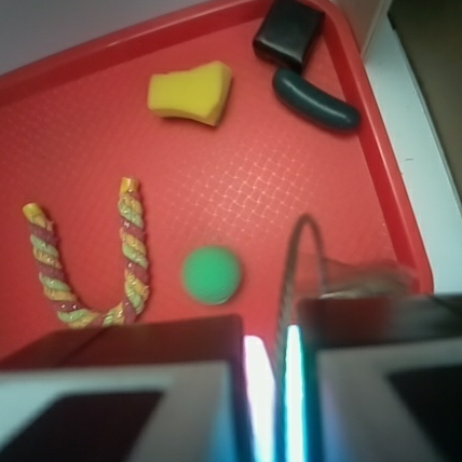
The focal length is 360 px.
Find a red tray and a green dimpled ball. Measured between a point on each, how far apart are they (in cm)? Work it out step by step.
Red tray: pixel (50, 134), depth ≈ 25.6 cm
Green dimpled ball: pixel (211, 273), depth ≈ 23.5 cm
Offset across the image ≈ 15.9 cm
Depth offset = 25.6 - 23.5 = 2.1 cm
Total distance = √(offset across the image² + depth offset²) = √(15.9² + 2.1²) = 16.0 cm
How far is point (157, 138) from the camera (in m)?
0.26
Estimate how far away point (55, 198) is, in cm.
25.4
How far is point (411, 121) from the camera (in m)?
0.26
